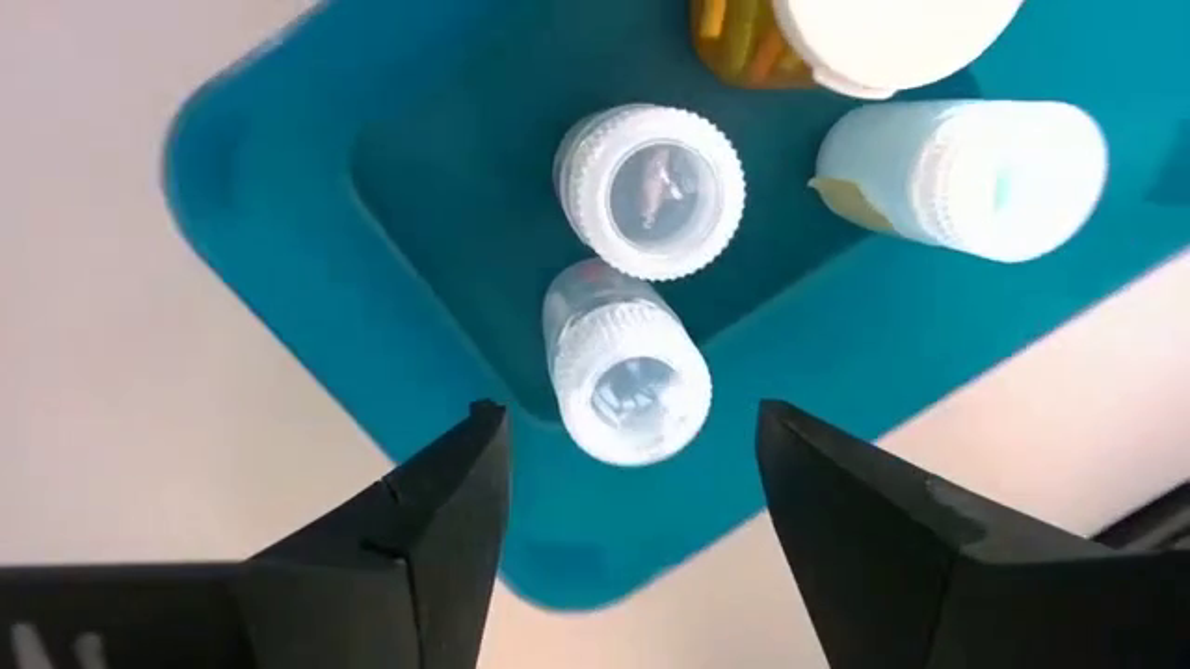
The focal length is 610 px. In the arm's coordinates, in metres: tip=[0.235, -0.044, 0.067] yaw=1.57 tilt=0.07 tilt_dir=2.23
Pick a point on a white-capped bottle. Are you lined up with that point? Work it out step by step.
White-capped bottle: at (629, 380)
Where the gripper would land: (640, 403)
Offset right in the picture ≈ -0.002 m
Offset up in the picture ≈ 0.004 m
Picture right, in the arm's axes = (cos(yaw), sin(yaw)) = (cos(1.57), sin(1.57)) = (0.001, 1.000)
Picture up, in the arm's axes = (-sin(yaw), cos(yaw)) = (-1.000, 0.001)
Move = offset right · picture right + offset up · picture up = -0.002 · (0.001, 1.000) + 0.004 · (-1.000, 0.001) = (-0.004, -0.002) m
Goal = tip + move = (0.235, -0.044) + (-0.004, -0.002) = (0.231, -0.046) m
Length of the move = √((-0.004)² + (-0.002)²) = 0.004 m
Lined up (within 0.02 m)? 0.004 < 0.02, so yes
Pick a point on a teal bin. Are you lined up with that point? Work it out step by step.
Teal bin: at (279, 205)
Where the gripper would land: (640, 403)
Offset right in the picture ≈ -0.073 m
Offset up in the picture ≈ 0.037 m
Picture right, in the arm's axes = (cos(yaw), sin(yaw)) = (cos(1.57), sin(1.57)) = (0.001, 1.000)
Picture up, in the arm's axes = (-sin(yaw), cos(yaw)) = (-1.000, 0.001)
Move = offset right · picture right + offset up · picture up = -0.073 · (0.001, 1.000) + 0.037 · (-1.000, 0.001) = (-0.037, -0.073) m
Goal = tip + move = (0.235, -0.044) + (-0.037, -0.073) = (0.198, -0.117) m
Length of the move = √((-0.037)² + (-0.073)²) = 0.082 m
Lined up (within 0.02 m)? 0.082 ≥ 0.02, so no
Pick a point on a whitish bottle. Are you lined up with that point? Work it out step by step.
Whitish bottle: at (967, 177)
Where the gripper would land: (640, 403)
Offset right in the picture ≈ 0.064 m
Offset up in the picture ≈ 0.043 m
Picture right, in the arm's axes = (cos(yaw), sin(yaw)) = (cos(1.57), sin(1.57)) = (0.001, 1.000)
Picture up, in the arm's axes = (-sin(yaw), cos(yaw)) = (-1.000, 0.001)
Move = offset right · picture right + offset up · picture up = 0.064 · (0.001, 1.000) + 0.043 · (-1.000, 0.001) = (-0.043, 0.064) m
Goal = tip + move = (0.235, -0.044) + (-0.043, 0.064) = (0.192, 0.020) m
Length of the move = √((-0.043)² + 0.064²) = 0.077 m
Lined up (within 0.02 m)? 0.077 ≥ 0.02, so no
